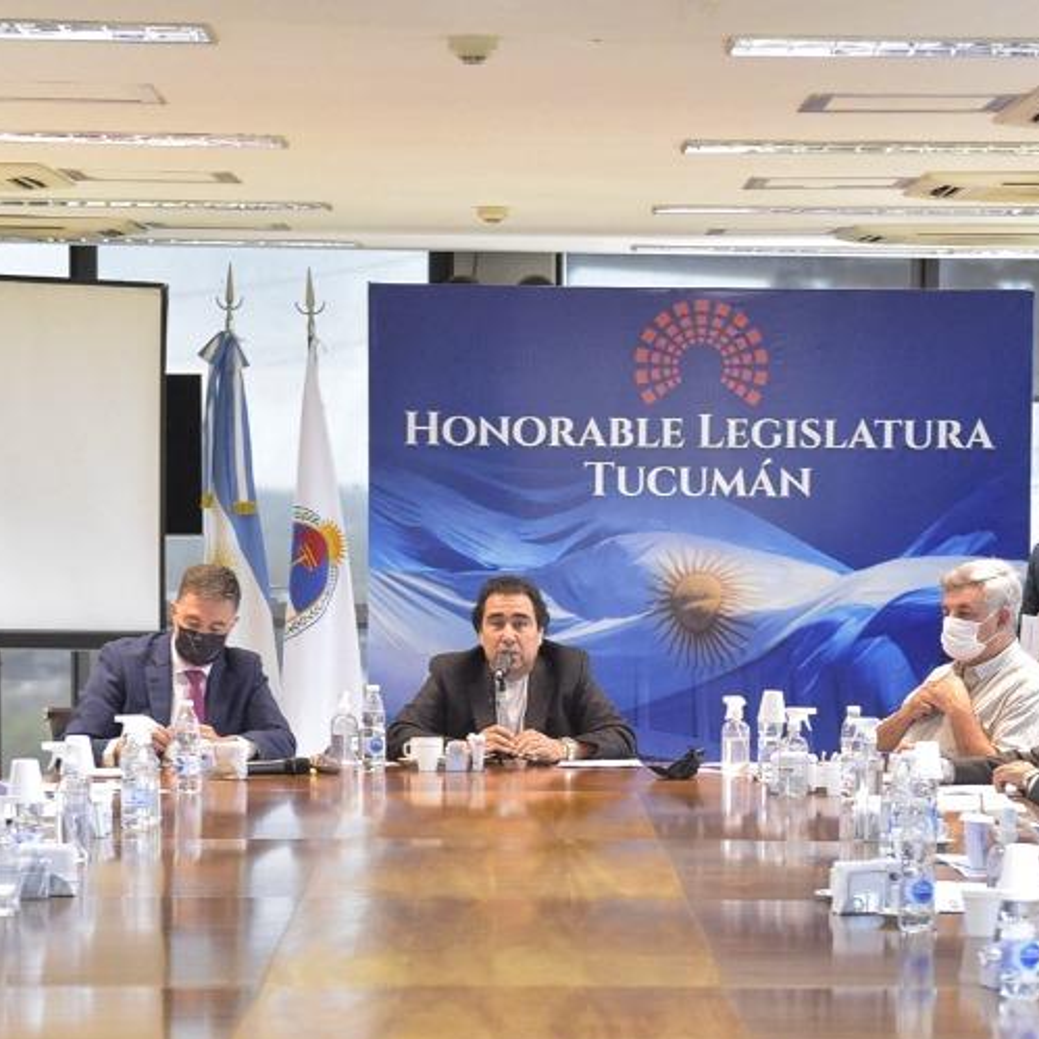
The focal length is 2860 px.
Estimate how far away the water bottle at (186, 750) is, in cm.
771.1
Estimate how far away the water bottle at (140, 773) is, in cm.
652.0
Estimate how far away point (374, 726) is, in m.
8.402
